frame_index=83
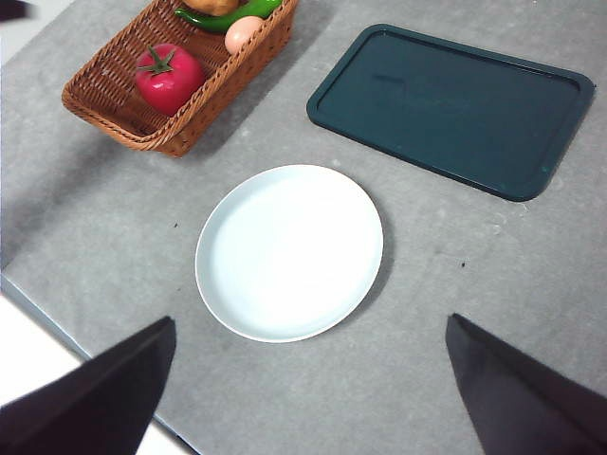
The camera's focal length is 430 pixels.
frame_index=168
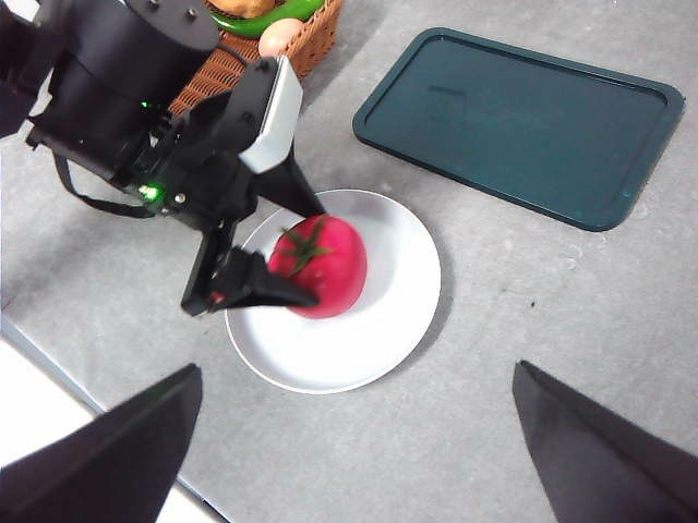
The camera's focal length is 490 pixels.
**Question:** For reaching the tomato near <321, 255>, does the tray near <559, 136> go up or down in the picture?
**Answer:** down

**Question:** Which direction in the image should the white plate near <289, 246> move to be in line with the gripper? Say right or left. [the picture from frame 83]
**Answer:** right

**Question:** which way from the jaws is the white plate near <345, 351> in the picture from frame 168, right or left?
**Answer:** left

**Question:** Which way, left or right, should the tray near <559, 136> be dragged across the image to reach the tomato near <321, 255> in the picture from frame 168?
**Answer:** left

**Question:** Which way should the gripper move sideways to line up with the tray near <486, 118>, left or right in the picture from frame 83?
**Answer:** right

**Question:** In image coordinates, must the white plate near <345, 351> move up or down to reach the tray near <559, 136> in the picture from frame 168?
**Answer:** up

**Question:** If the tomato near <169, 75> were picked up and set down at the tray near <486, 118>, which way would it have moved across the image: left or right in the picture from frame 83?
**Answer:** right

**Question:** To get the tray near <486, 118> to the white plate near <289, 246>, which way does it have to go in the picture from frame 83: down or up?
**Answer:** down

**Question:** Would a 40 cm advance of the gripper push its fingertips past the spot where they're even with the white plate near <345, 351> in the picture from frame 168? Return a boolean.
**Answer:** True

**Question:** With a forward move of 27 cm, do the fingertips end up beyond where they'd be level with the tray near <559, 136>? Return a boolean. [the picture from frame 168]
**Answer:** False

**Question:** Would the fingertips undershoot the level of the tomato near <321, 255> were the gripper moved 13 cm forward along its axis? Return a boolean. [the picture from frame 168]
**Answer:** True

